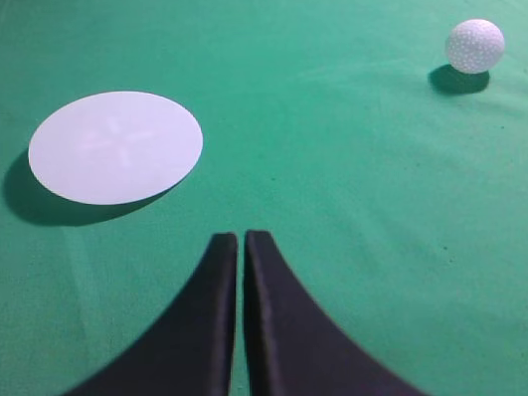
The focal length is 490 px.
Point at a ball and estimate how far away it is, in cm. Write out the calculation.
Pixel: (475, 43)
Endpoints: (475, 19), (475, 73)
Size in the image = 73 - 19 = 54 px
Real size ~ 3.8 cm
Distance from the camera = focal length * real size / size in the image = 490 * 3.8 / 54 = 34.5 cm
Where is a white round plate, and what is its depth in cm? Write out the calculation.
Pixel: (121, 146)
Endpoints: (29, 148), (201, 148)
Size in the image = 201 - 29 = 172 px
Real size ~ 11.9 cm
Distance from the camera = focal length * real size / size in the image = 490 * 11.9 / 172 = 33.9 cm
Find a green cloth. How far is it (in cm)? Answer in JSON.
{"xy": [398, 186], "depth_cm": 29.6}
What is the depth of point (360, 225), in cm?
27.7
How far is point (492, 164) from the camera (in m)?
0.302
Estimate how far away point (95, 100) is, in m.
0.377
